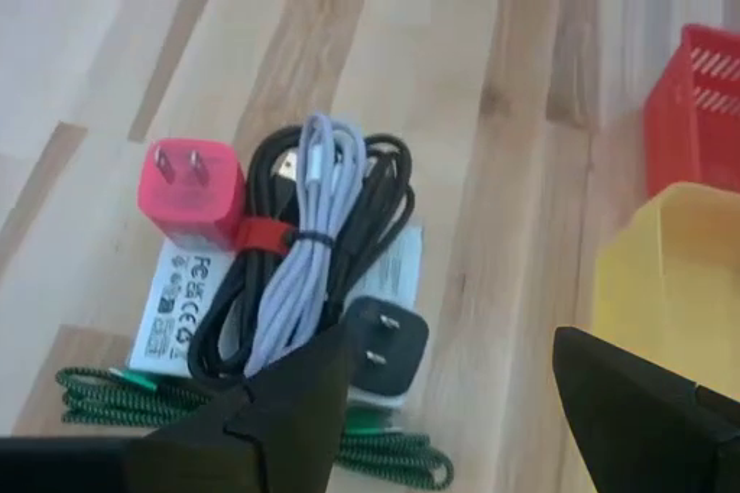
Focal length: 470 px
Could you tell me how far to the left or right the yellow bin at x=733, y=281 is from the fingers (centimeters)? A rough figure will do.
19cm right
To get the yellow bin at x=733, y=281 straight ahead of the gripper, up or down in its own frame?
down
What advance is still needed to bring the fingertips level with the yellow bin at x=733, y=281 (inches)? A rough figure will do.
about 7in
